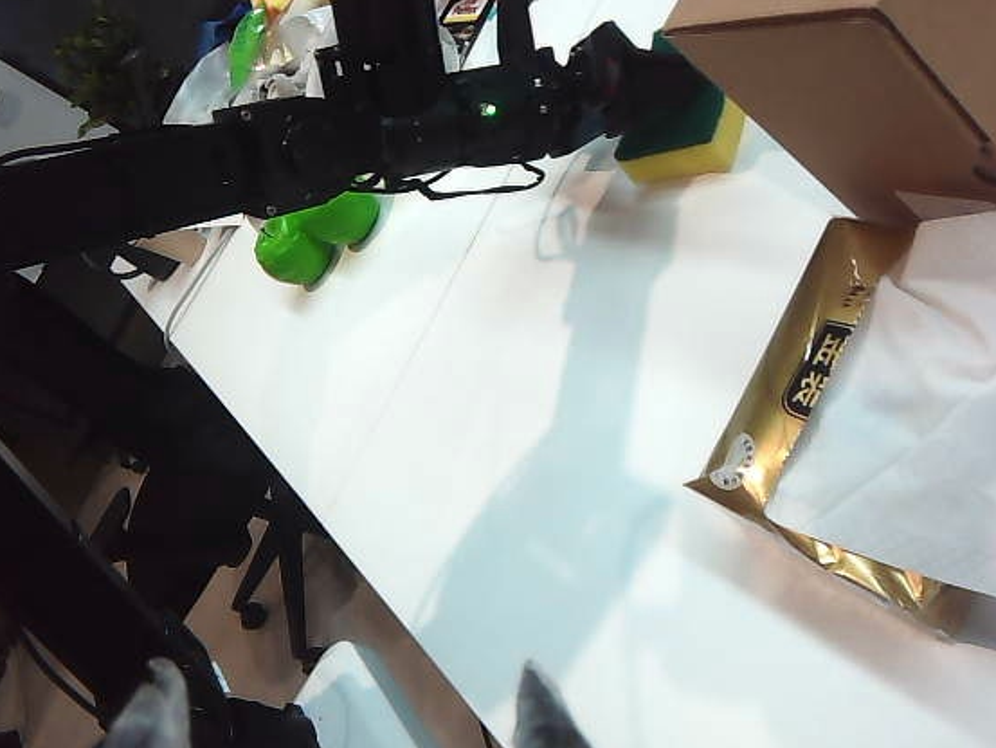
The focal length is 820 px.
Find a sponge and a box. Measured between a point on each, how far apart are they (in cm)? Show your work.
Sponge: at (688, 143), depth: about 48.6 cm
Box: at (852, 40), depth: about 24.0 cm
Offset across the image: about 4.5 cm
Depth offset = 48.6 - 24.0 = 24.6 cm
Total distance = sqrt(offset across the image^2 + depth offset^2) = sqrt(4.5^2 + 24.6^2) = 25.0 cm
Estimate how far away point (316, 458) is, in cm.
74.3
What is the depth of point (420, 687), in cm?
167.7
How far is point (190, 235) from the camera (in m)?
1.327
